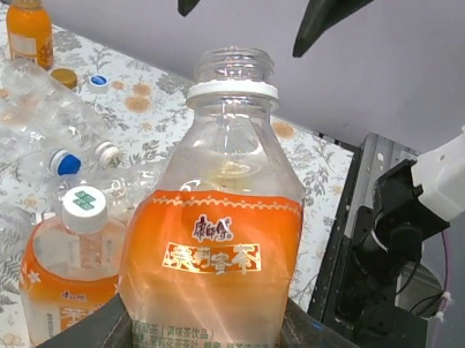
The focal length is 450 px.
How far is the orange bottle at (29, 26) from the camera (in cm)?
62.4
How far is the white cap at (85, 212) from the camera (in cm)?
31.6
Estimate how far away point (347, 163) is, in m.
0.731
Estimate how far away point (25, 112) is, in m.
0.642
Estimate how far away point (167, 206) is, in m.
0.116
